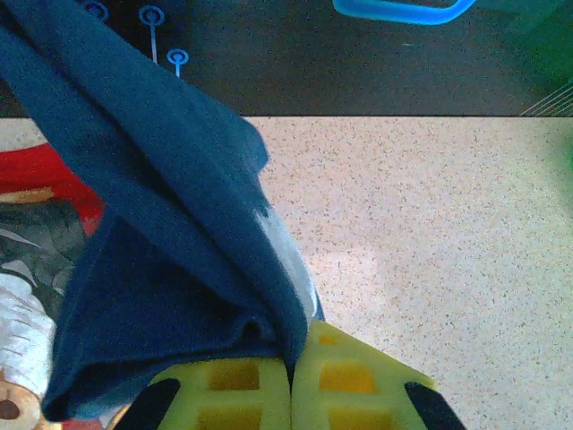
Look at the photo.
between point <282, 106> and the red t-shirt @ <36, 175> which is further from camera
Point <282, 106>
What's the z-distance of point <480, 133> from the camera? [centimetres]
49.2 cm
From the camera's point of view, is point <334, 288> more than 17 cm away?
Yes
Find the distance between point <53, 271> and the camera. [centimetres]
23.8 cm
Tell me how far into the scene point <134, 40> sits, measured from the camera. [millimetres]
266 mm
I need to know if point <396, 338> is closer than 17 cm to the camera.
No
